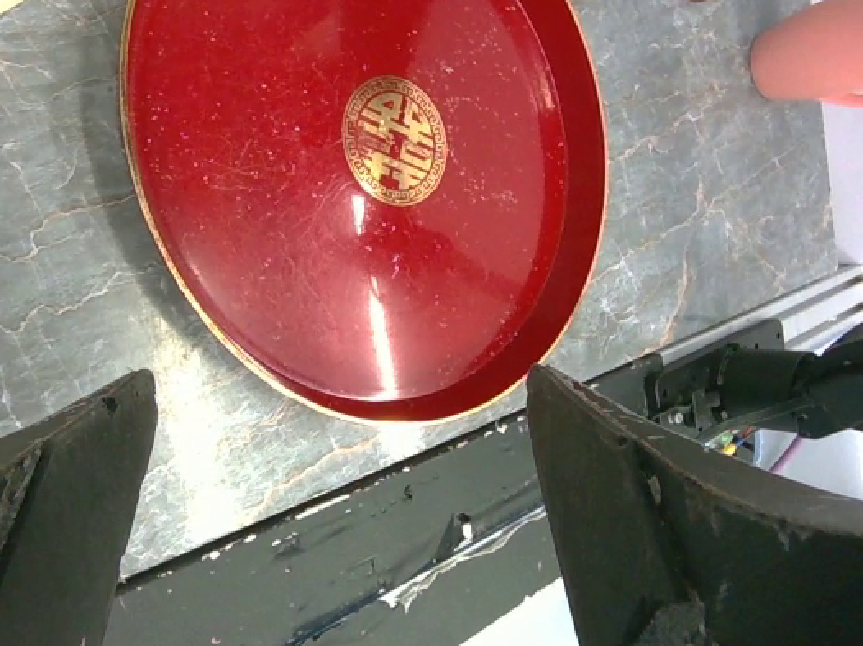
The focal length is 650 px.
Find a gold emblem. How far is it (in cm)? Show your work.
Pixel: (394, 138)
Opposite edges: (395, 77), (395, 204)
Size in pixels = 204 - 77 = 127 px
Real size ≈ 6.9 cm
Depth = focal length × real size / size in pixels = 650 × 6.9 / 127 = 35.3 cm
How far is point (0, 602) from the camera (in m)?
0.083
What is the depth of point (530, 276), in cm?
40.6
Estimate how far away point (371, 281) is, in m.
0.340
